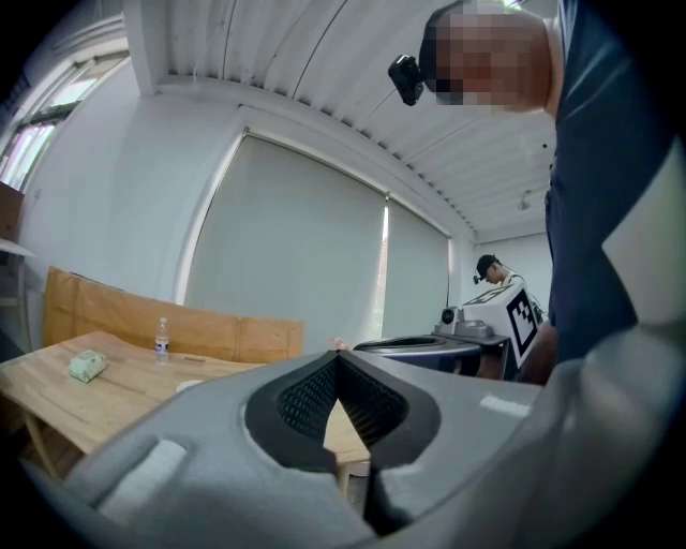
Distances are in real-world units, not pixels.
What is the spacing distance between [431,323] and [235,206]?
287.2 centimetres

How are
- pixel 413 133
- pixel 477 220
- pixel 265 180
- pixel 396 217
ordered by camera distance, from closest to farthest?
pixel 265 180 → pixel 413 133 → pixel 396 217 → pixel 477 220

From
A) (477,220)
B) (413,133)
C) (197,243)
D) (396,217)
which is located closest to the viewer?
(197,243)

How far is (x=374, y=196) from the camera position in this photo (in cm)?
186.7

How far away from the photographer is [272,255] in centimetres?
122.6

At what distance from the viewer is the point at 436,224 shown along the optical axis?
250.7cm

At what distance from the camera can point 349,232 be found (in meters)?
1.629

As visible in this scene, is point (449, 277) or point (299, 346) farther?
point (449, 277)

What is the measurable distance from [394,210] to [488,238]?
2678 millimetres

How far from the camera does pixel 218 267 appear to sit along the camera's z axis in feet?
3.293

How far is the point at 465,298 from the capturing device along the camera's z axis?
8.544ft

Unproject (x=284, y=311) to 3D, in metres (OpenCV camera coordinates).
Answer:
(-0.463, 0.308, 1.239)

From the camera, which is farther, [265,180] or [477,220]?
[477,220]

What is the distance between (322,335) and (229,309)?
0.788m

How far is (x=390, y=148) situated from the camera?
1654 millimetres

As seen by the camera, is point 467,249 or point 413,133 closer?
point 413,133

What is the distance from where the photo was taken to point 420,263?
2.231 m

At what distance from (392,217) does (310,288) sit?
1417 millimetres

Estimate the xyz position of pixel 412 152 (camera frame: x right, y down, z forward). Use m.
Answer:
(0.869, -1.500, 1.645)

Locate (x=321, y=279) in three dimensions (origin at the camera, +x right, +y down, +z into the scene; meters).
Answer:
(-0.188, 0.054, 1.425)

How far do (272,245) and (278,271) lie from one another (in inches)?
8.69

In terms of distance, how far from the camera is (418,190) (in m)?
2.025

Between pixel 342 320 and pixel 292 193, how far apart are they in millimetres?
1265
